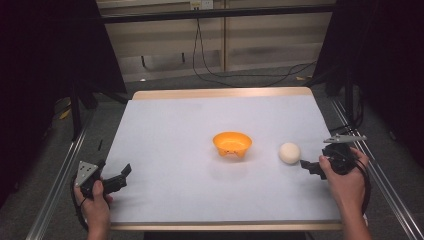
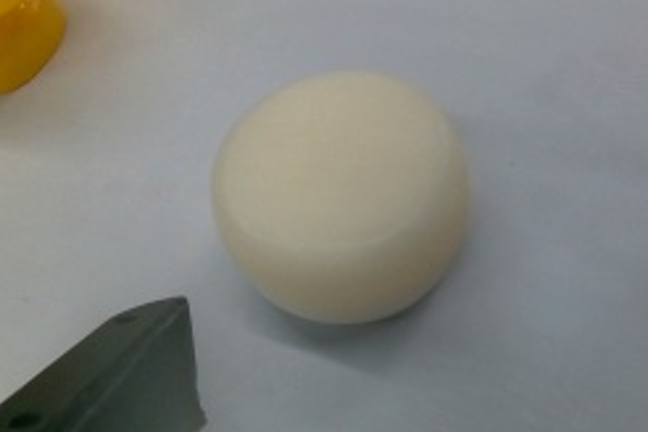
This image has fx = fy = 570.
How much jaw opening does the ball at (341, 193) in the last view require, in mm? about 65 millimetres
